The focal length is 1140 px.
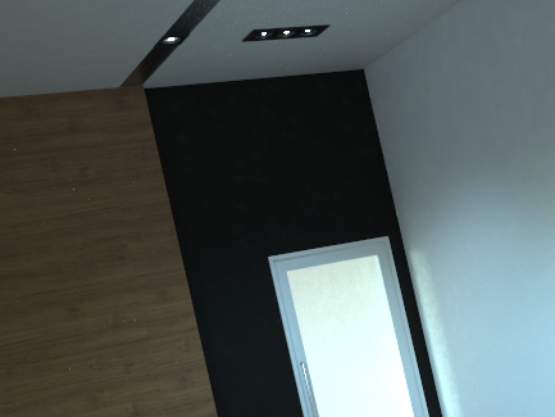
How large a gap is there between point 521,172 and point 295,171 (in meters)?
2.25

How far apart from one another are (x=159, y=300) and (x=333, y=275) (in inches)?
64.9

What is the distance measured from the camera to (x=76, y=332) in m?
8.96

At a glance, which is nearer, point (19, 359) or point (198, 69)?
point (19, 359)

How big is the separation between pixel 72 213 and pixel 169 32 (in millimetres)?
1713

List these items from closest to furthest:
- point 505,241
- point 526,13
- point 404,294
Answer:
point 526,13
point 505,241
point 404,294

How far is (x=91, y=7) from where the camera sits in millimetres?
7558

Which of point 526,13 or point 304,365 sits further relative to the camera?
point 304,365

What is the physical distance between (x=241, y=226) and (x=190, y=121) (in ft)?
3.20

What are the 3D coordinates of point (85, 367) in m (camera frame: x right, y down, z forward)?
(-1.48, 1.24, 8.93)

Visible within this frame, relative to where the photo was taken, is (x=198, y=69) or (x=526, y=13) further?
(x=198, y=69)

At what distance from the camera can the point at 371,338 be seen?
10064mm

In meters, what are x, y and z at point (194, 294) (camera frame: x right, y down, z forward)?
(-0.69, 0.71, 9.50)

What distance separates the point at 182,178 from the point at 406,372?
262 centimetres

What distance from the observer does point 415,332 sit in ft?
33.5

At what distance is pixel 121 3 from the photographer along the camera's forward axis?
24.9 ft

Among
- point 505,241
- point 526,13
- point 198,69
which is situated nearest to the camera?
point 526,13

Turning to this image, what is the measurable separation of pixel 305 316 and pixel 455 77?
241 cm

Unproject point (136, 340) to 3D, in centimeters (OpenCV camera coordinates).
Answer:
(-111, 105, 913)

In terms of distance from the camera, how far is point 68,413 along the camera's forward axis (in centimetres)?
881

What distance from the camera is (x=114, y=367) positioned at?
29.6 ft

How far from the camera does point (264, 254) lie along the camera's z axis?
9.82 m

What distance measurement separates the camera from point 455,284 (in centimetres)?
966
